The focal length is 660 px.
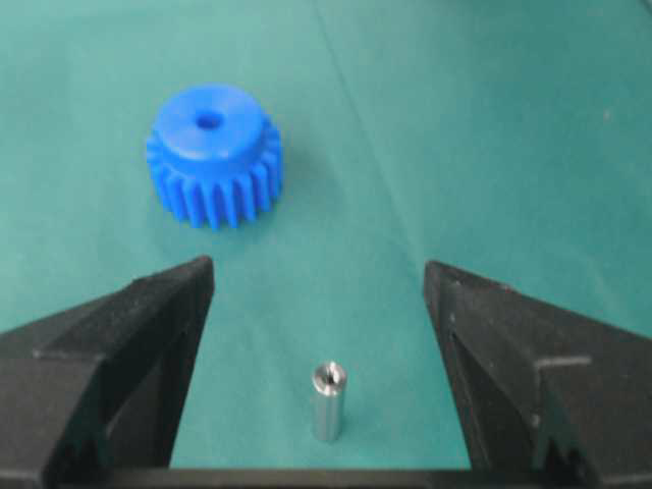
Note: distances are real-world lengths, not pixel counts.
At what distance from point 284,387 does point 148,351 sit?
0.17 m

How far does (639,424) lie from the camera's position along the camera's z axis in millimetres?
81

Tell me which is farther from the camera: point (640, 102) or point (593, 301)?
point (640, 102)

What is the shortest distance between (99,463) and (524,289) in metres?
0.24

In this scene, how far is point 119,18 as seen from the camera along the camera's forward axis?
0.42 metres

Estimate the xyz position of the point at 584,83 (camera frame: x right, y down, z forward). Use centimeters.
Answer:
(15.4, -10.1, 39.0)

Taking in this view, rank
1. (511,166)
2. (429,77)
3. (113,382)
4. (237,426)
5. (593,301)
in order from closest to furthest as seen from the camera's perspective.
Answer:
(113,382)
(237,426)
(593,301)
(511,166)
(429,77)

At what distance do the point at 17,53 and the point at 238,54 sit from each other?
0.13 m

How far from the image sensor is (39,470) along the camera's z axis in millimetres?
79

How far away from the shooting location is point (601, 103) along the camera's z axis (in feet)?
1.24

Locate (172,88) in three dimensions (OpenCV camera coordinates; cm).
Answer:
(-8.7, -9.7, 38.5)

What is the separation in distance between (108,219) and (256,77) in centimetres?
12.7

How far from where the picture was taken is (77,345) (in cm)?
9.7

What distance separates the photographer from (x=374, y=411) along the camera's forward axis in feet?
0.88

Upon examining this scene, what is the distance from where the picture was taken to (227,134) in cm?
30.0

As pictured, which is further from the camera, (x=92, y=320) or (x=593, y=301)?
(x=593, y=301)

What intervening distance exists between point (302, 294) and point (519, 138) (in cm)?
15.5

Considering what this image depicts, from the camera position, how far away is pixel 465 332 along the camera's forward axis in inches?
5.31

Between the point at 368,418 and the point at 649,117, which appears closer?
the point at 368,418

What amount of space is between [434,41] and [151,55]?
0.572ft

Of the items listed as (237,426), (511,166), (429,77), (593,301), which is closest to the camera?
(237,426)

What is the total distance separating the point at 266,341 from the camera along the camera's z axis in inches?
11.27

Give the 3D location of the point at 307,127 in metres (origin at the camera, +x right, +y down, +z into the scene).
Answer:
(-0.008, -0.070, 0.366)
